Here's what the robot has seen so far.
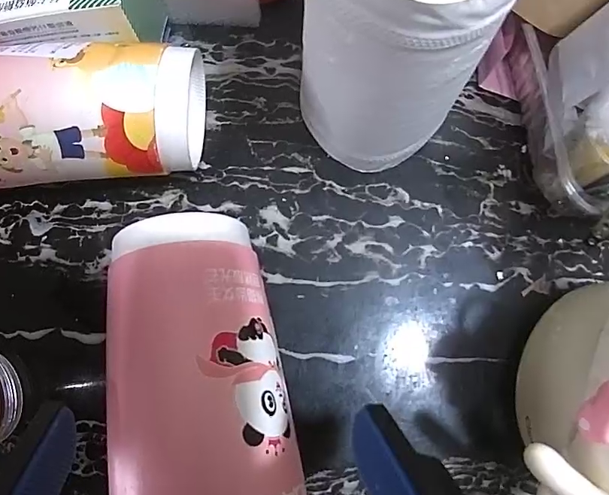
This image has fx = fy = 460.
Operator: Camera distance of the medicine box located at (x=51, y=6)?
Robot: 17.7 centimetres.
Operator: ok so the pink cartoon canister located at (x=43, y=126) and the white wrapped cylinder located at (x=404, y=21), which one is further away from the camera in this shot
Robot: The pink cartoon canister.
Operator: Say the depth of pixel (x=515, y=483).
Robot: 21.1 centimetres.
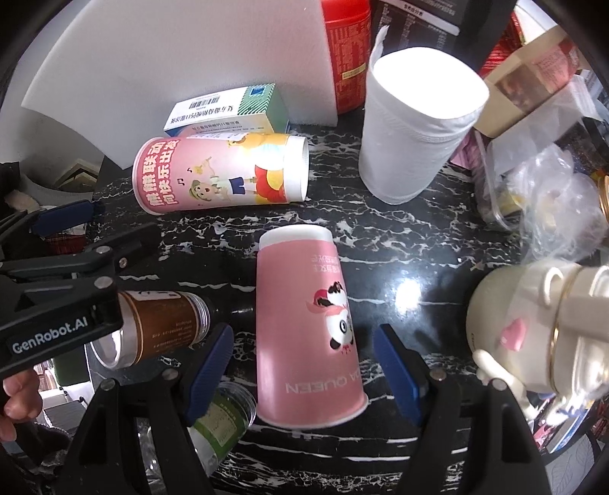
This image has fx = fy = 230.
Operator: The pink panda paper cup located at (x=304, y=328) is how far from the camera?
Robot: 14.5 centimetres.
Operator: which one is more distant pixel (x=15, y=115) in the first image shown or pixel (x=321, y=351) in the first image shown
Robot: Pixel (x=321, y=351) in the first image shown.
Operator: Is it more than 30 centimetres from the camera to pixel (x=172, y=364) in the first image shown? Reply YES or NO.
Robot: NO.
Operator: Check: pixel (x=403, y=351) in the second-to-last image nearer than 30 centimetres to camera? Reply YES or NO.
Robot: YES.
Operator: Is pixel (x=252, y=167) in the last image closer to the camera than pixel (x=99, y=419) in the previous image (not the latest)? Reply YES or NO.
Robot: YES.
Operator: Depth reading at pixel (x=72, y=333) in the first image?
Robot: 22.0 centimetres.
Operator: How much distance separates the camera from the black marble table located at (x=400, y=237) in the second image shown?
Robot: 21.1 centimetres.
